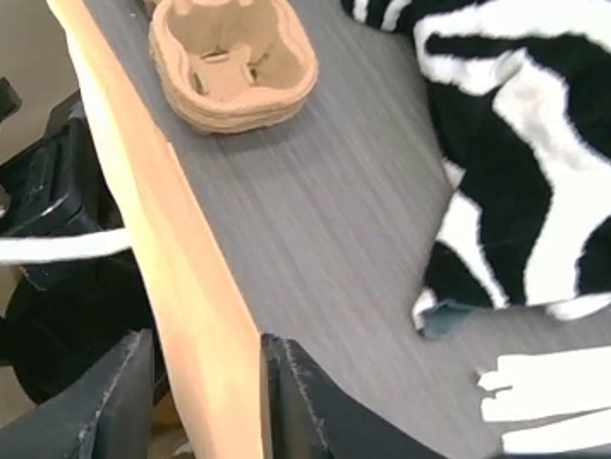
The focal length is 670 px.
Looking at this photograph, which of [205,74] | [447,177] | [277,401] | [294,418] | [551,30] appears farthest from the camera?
[447,177]

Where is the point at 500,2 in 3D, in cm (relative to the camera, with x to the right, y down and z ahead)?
(12.7, -14.9, 47.2)

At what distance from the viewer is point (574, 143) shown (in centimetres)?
46.1

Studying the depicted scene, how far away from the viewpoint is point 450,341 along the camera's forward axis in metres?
0.487

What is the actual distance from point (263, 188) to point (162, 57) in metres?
0.117

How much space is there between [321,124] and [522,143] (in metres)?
0.145

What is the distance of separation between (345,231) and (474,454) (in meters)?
0.176

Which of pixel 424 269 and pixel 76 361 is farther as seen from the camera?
pixel 424 269

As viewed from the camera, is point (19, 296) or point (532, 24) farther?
point (532, 24)

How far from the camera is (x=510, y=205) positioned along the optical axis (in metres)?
0.483

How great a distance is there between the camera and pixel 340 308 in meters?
0.474

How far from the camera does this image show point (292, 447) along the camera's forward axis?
0.387ft

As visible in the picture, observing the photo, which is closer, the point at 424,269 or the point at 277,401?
the point at 277,401

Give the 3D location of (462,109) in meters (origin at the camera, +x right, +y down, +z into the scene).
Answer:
(0.110, -0.085, 0.501)

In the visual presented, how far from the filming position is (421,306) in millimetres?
469

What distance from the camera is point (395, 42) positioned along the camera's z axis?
0.588 metres

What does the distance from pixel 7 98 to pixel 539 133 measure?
0.369 m

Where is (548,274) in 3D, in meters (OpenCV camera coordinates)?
(0.160, 0.031, 0.468)

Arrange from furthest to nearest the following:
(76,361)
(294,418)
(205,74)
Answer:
(205,74), (76,361), (294,418)

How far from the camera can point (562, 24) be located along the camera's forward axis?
45.4 centimetres

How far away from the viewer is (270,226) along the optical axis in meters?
0.485

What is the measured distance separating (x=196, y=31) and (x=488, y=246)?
0.255m

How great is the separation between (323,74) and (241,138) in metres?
0.095
